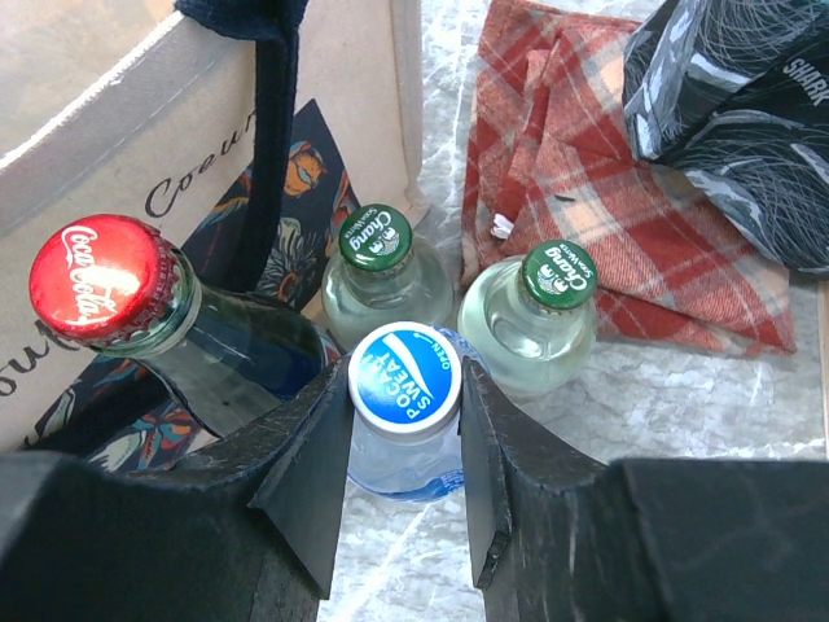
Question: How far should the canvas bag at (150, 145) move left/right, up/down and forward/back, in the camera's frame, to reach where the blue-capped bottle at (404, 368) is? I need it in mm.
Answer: right: 66 mm, down: 58 mm and forward: 0 mm

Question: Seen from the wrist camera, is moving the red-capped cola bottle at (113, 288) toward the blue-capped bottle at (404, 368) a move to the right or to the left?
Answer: right

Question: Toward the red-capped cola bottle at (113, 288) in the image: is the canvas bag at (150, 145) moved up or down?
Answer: down

